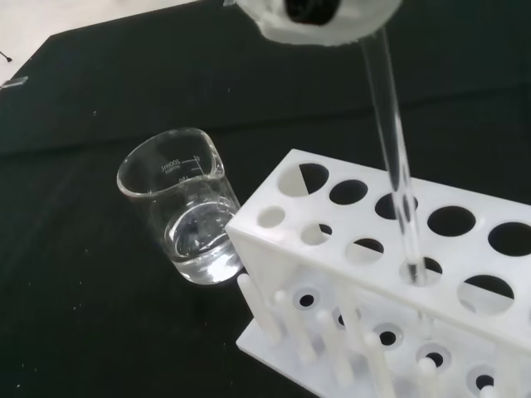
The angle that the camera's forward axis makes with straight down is 49°.
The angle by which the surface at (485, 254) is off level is 1°.
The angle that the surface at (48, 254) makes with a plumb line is 90°.
